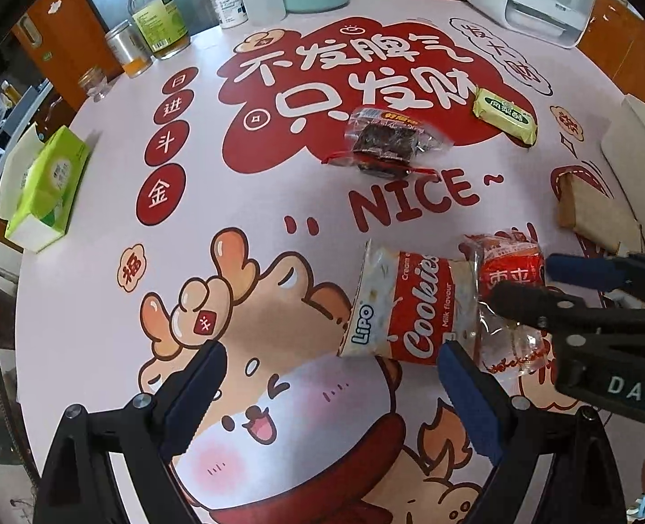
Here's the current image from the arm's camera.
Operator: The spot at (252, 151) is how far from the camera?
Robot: 8.0 in.
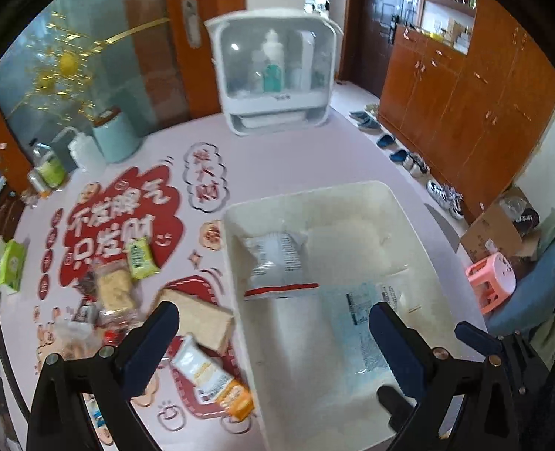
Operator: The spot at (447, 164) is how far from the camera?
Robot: 52.4 in.
